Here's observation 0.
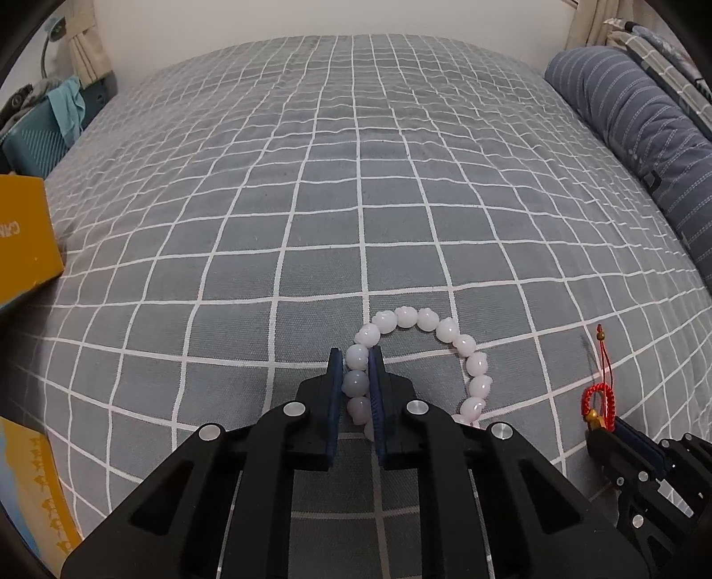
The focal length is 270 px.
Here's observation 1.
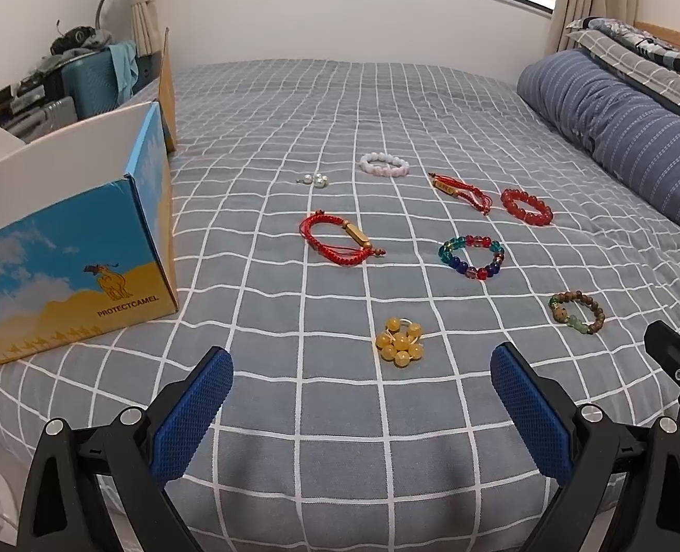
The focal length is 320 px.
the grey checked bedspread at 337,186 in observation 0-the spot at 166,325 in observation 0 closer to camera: the spot at 166,325 in observation 0
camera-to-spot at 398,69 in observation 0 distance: 42.3 cm
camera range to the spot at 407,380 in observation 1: 18.6 cm
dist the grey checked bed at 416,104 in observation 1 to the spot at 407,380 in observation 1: 81.1 cm
